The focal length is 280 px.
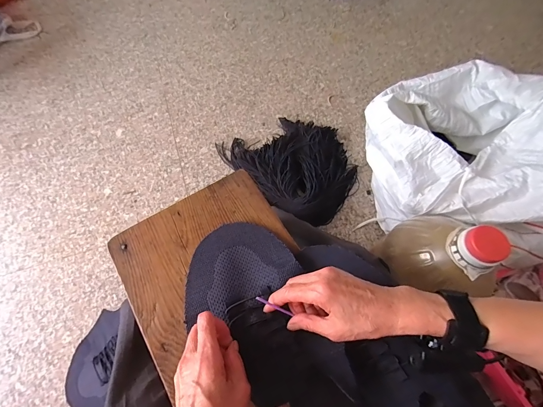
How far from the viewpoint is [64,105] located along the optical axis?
1043mm

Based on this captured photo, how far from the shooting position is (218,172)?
939 millimetres

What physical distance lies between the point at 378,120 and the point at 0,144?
125.3cm

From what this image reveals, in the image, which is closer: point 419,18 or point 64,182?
point 64,182

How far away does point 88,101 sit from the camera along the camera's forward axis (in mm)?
1051

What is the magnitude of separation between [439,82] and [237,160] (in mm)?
669

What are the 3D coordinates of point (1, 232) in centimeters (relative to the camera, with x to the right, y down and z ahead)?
(-81.9, 8.7, 85.2)

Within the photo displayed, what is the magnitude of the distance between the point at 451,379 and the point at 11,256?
3.572 ft

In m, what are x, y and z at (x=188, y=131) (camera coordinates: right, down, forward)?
(-0.296, -0.258, 0.997)

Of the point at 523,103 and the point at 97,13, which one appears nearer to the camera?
the point at 523,103

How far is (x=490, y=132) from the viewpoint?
88.4 centimetres

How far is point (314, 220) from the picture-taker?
2.741ft

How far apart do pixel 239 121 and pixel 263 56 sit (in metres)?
0.340

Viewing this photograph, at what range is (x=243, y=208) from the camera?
1.401 feet

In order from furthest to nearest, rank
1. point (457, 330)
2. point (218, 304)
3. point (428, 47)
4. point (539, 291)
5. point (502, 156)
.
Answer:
point (428, 47), point (539, 291), point (502, 156), point (218, 304), point (457, 330)

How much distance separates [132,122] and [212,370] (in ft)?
3.217

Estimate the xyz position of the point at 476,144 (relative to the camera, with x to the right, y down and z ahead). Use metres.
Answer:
(0.676, -0.195, 0.927)

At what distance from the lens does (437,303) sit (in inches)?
11.70

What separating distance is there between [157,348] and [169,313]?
4.2 centimetres

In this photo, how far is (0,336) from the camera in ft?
2.412

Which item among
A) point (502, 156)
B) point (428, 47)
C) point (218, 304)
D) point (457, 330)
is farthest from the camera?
point (428, 47)

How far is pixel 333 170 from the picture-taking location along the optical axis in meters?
0.891

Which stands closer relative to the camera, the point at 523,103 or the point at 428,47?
the point at 523,103
